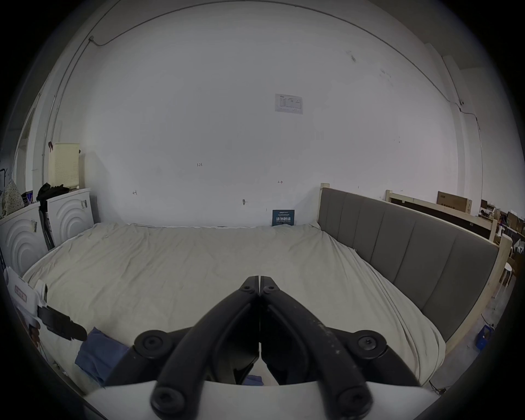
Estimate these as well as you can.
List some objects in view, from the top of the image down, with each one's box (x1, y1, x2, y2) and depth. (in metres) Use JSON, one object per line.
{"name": "white paper", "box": [275, 94, 303, 114], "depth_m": 1.016}
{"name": "dark blue sign", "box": [272, 210, 294, 226], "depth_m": 1.219}

